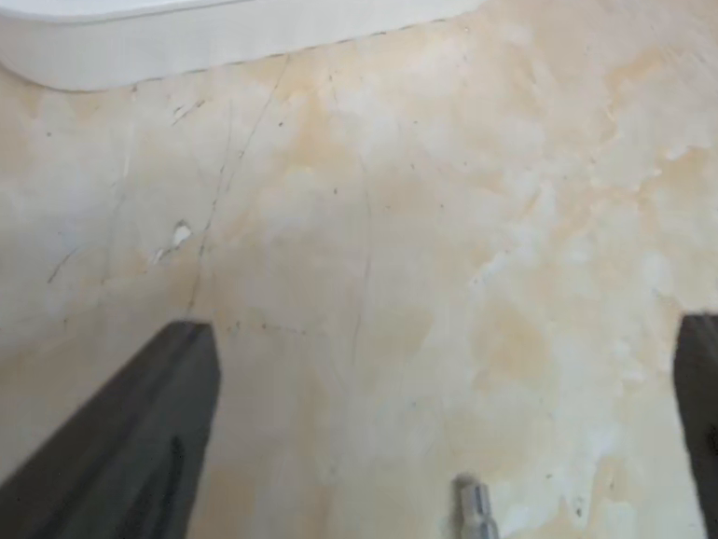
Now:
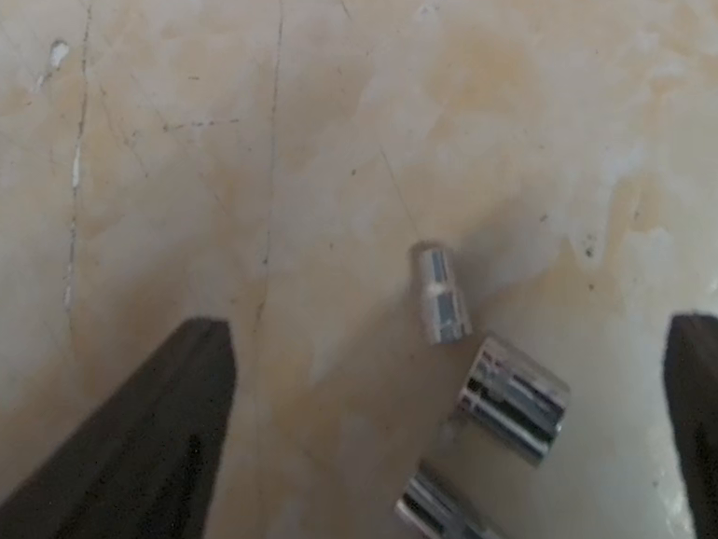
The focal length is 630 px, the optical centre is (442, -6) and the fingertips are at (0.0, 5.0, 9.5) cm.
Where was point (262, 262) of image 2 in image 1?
[331, 470]
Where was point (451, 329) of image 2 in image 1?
out of view
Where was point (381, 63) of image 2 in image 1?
[441, 316]
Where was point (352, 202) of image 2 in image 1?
[409, 431]
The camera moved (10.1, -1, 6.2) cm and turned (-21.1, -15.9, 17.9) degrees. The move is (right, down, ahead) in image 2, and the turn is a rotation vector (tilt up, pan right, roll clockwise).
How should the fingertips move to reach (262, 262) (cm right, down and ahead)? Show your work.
In image 1: (331, 470)
Lens distortion: small
Without the rotation = (331, 470) rotated by (21.1, 15.9, -17.9) degrees = (606, 165)
Parallax in x = 606 - 262 = 344 px
Pixels from centre = 606 - 442 = 164 px
Depth = (focal length × move right - pixels from centre × move ahead) / parallax = (630 × 10.1 - 164 × 6.2) / 344 = (6363 - 1016.8) / 344 = 5346.2 / 344 = 15.5 cm
Right of the camera ≈ -4.5 cm
Down from the camera ≈ 6.2 cm
Offset = (right, down, depth) - fingertips = (-4.5, 6.2, 15.5) - (0.0, 5.0, 9.5) = (-4.5, 1.2, 6.0) cm
If I closed now, would that point be between the fingertips? no
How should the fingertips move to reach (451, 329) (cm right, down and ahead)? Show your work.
In image 1: out of view, so can't triangulate
Estimated depth ≈ 14.5 cm
Right of the camera ≈ 0.2 cm
Down from the camera ≈ 7.2 cm
Offset = (right, down, depth) - fingertips = (0.2, 7.2, 14.5) - (0.0, 5.0, 9.5) = (0.2, 2.2, 5.0) cm
If I closed now, would that point be between the fingertips? no
